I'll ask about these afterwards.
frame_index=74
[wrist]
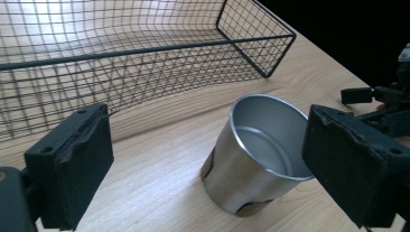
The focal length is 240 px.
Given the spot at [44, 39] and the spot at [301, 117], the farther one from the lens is the spot at [44, 39].
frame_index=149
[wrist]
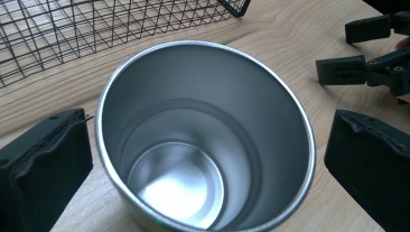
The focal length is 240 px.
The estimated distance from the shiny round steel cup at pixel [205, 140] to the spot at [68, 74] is 5 inches.
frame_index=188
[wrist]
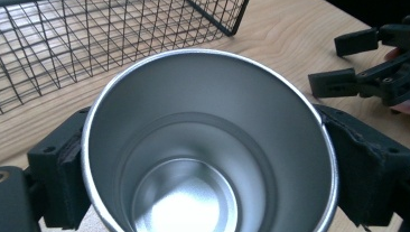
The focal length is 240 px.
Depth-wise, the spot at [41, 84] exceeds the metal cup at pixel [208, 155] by 2 inches.
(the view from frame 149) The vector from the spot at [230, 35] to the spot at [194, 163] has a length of 6 inches.
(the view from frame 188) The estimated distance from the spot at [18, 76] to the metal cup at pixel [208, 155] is 7 inches.
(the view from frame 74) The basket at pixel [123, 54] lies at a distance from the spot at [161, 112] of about 4 inches.
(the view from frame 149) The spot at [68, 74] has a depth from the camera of 7 inches.
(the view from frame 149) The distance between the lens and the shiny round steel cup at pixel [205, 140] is 6 inches.
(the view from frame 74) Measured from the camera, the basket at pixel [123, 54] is 7 inches away.
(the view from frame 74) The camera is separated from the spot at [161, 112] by 11 inches.
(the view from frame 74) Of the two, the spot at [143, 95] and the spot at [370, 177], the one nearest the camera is the spot at [370, 177].
